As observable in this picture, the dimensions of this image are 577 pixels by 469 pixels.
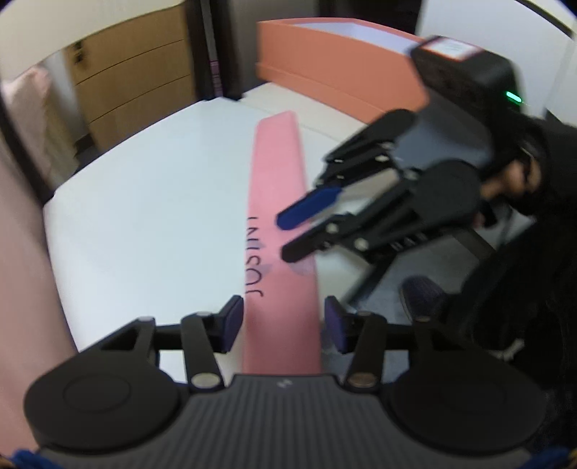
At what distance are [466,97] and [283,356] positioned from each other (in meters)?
0.205

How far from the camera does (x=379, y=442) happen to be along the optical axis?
0.039 metres

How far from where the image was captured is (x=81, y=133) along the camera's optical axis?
2.498 ft

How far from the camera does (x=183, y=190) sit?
11.19 inches

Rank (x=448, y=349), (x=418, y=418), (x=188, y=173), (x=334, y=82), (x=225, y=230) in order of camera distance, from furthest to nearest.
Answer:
1. (x=334, y=82)
2. (x=188, y=173)
3. (x=225, y=230)
4. (x=448, y=349)
5. (x=418, y=418)

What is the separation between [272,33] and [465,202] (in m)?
0.452

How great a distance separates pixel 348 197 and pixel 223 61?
1.058ft

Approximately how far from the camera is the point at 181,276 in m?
0.224

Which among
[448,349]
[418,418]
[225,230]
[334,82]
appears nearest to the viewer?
[418,418]

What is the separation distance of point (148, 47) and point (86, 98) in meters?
0.255

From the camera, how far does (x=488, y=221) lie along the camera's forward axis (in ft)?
0.673

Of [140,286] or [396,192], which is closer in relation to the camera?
[396,192]

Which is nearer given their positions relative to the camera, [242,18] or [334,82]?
[334,82]

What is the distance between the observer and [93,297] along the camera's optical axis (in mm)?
203

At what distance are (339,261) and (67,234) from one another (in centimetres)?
31.1

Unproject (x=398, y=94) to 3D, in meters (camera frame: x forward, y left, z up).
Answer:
(0.306, -0.155, 0.204)

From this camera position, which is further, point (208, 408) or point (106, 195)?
point (106, 195)

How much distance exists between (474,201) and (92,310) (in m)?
0.312

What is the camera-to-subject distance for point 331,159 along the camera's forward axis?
0.238 m

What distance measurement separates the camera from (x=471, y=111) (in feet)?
0.402

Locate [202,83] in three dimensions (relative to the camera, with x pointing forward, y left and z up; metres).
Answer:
(0.397, 0.148, 0.281)

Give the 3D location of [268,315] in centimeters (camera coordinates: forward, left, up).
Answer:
(19.5, 1.3, -5.4)

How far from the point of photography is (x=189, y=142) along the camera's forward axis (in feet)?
1.113
